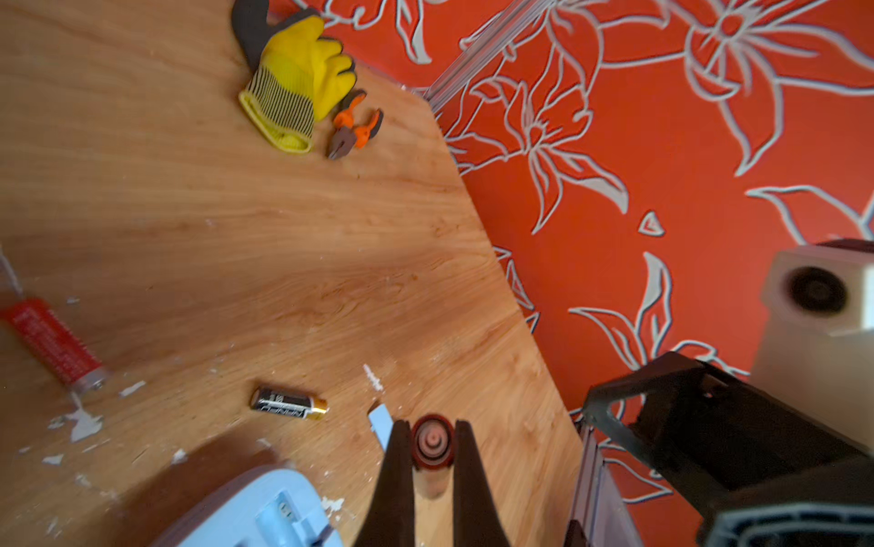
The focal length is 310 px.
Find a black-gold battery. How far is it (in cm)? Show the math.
Pixel: (296, 405)
Edges: (251, 397), (327, 410)
Size in the image = sqrt((327 - 251)^2 + (410 - 397)^2) = 77 px
Actual size: about 5.1 cm
Depth = focal length * actual size / size in the image = 310 * 5.1 / 77 = 20.5 cm
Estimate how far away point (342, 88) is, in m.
0.402
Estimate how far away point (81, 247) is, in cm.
17.0
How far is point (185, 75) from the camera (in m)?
0.258
